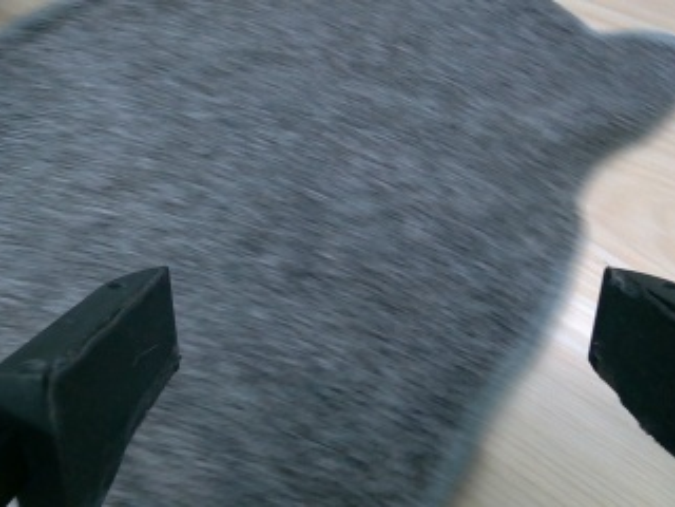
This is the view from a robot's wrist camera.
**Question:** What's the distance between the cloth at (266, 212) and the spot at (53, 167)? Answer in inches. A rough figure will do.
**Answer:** Approx. 3 inches.

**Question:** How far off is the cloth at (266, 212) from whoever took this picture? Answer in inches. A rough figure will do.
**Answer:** Approx. 6 inches.

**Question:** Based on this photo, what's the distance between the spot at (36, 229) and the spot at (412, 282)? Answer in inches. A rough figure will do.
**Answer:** Approx. 5 inches.

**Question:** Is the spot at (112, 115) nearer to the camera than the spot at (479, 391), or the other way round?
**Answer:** The spot at (479, 391).

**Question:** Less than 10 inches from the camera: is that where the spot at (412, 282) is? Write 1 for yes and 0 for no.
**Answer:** 1

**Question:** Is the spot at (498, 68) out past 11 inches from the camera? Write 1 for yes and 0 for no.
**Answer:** 0

